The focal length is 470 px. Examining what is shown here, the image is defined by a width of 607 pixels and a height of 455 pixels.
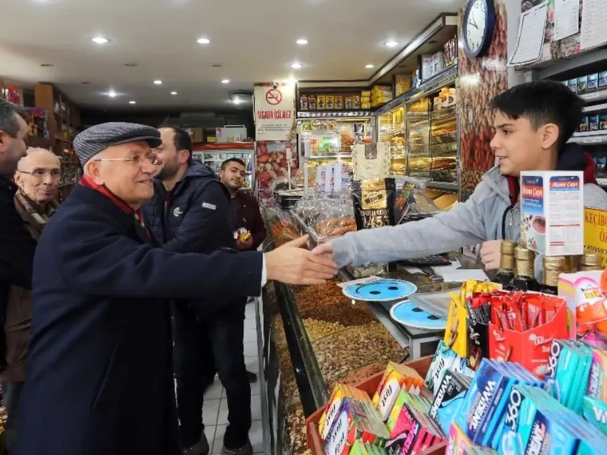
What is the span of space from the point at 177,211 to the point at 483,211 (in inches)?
62.5

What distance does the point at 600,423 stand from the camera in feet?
2.10

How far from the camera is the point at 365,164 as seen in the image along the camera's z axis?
3086 millimetres

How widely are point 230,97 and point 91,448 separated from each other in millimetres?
10396

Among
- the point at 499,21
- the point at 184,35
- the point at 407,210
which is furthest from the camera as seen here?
the point at 184,35

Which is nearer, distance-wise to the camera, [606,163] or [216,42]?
[606,163]

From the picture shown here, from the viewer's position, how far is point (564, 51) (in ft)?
11.4

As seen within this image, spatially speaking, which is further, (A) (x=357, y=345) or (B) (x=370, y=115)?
(B) (x=370, y=115)

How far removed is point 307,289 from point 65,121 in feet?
32.0

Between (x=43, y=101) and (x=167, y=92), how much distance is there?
2.47 meters

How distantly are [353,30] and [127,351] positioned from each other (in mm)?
5358

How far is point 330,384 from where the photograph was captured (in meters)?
1.50

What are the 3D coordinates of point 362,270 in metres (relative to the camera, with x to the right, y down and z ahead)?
(0.28, 0.20, 2.28)

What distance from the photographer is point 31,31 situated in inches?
215

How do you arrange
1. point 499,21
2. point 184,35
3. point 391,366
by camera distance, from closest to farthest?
point 391,366 < point 499,21 < point 184,35

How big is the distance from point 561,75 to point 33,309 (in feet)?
13.4

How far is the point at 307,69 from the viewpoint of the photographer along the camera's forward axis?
8006mm

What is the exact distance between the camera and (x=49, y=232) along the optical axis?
4.45ft

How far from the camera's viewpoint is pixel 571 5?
11.0ft

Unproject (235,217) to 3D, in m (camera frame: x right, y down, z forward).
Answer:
(-0.65, -0.09, 4.49)

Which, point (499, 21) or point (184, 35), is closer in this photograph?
point (499, 21)

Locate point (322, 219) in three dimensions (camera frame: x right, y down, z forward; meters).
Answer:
(0.10, -0.05, 2.68)

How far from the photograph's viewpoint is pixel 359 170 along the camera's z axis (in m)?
3.12
